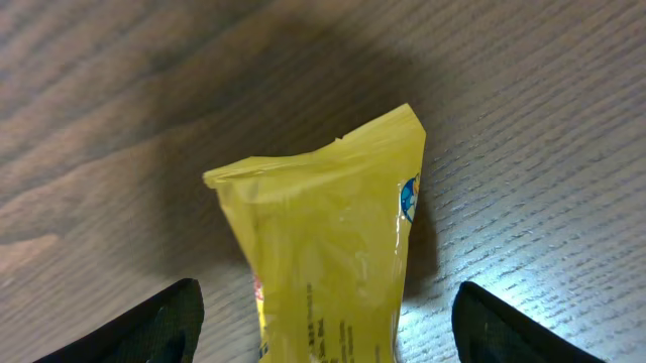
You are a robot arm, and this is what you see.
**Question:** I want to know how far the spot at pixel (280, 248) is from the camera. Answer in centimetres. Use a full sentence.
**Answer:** The z-distance from the camera to the spot at pixel (280, 248) is 9.0 centimetres.

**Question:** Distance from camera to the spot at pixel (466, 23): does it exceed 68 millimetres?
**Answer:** Yes

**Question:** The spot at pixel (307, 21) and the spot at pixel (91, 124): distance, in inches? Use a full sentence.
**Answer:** Measured point to point, the spot at pixel (307, 21) and the spot at pixel (91, 124) are 3.2 inches apart.

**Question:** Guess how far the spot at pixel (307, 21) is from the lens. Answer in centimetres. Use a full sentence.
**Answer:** Looking through the camera, the spot at pixel (307, 21) is about 10.0 centimetres away.

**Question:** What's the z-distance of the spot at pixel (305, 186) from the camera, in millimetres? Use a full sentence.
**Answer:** The estimated depth of the spot at pixel (305, 186) from the camera is 89 millimetres.

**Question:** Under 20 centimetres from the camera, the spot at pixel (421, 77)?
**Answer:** Yes

